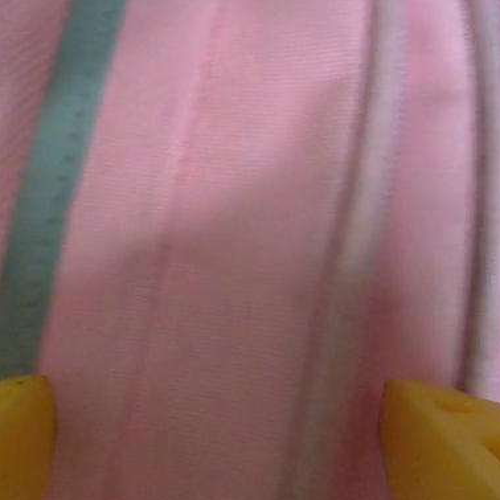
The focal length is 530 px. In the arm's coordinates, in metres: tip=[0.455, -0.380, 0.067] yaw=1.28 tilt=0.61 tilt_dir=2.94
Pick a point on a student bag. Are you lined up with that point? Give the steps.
Student bag: pixel (224, 158)
Where the gripper would land, going straight down: (215, 403)
Offset right in the picture ≈ 0.002 m
Offset up in the picture ≈ 0.043 m
Picture right, in the arm's axes = (cos(yaw), sin(yaw)) = (cos(1.28), sin(1.28)) = (0.287, 0.958)
Picture up, in the arm's axes = (-sin(yaw), cos(yaw)) = (-0.958, 0.287)
Move = offset right * picture right + offset up * picture up = 0.002 * (0.287, 0.958) + 0.043 * (-0.958, 0.287) = (-0.041, 0.014) m
Target = tip + move = (0.455, -0.380) + (-0.041, 0.014) = (0.414, -0.366) m
Length of the move = sqrt((-0.041)^2 + 0.014^2) = 0.043 m
Lined up (within 0.02 m)? 0.043 >= 0.02, so no
